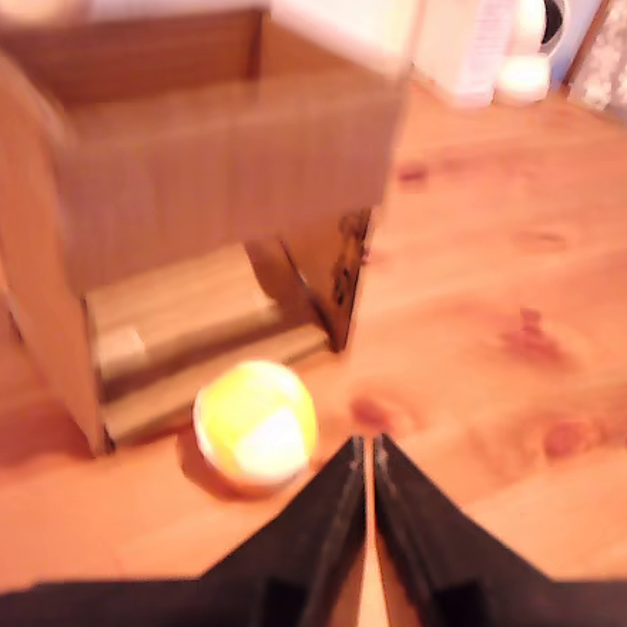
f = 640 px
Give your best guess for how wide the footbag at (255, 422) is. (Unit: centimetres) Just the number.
5.8
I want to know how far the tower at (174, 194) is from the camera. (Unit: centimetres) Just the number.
23.8
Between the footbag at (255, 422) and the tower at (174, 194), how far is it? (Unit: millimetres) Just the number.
109
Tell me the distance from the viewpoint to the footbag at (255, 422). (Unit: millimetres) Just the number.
290
